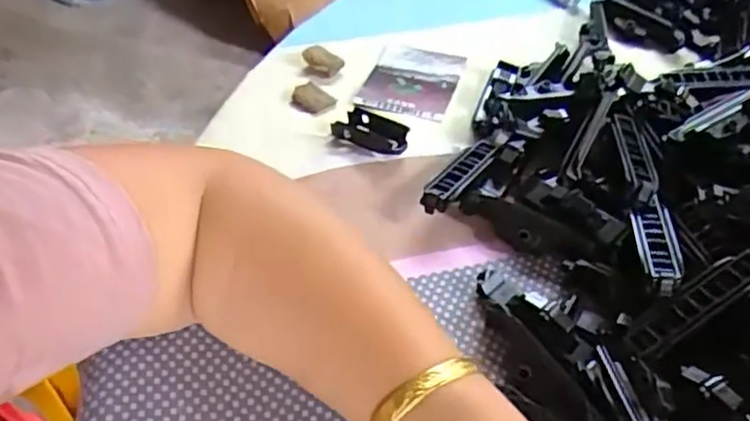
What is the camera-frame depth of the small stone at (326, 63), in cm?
46.6
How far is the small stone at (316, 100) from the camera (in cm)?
44.1
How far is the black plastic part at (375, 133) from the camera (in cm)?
40.6
